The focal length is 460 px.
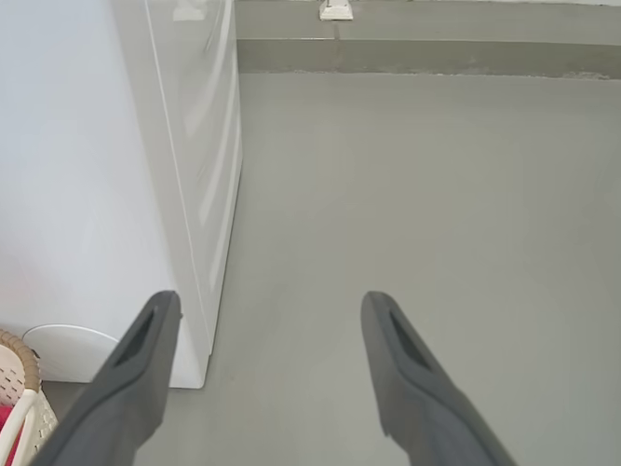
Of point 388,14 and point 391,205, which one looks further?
point 388,14

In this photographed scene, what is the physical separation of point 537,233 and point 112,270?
2.004 ft

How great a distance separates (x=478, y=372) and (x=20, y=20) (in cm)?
52.7

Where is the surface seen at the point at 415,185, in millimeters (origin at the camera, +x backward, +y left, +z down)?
(-780, -167, -77)

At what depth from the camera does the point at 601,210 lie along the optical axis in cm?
75.3

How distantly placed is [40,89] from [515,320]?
0.563m

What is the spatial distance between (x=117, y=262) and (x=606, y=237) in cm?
68.7

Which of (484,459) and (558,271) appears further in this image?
(558,271)

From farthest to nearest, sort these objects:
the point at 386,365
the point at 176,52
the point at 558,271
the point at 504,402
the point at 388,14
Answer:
the point at 388,14
the point at 558,271
the point at 504,402
the point at 176,52
the point at 386,365

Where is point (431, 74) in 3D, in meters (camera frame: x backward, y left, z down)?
(-1.071, -0.260, -0.347)

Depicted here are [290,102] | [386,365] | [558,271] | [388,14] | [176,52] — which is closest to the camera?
[386,365]

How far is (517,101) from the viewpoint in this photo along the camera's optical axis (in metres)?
0.998

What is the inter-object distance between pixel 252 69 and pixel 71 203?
843mm

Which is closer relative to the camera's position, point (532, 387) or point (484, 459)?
point (484, 459)

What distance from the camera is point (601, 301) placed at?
61.9cm

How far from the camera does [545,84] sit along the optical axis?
1.056 m

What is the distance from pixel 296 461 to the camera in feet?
1.445

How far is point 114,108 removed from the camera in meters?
0.240

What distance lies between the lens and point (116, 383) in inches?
2.83

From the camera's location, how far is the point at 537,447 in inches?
18.61

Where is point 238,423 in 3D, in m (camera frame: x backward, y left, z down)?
(-0.463, 0.076, 0.201)

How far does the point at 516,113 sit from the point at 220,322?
74.0cm

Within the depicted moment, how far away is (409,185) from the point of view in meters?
0.775
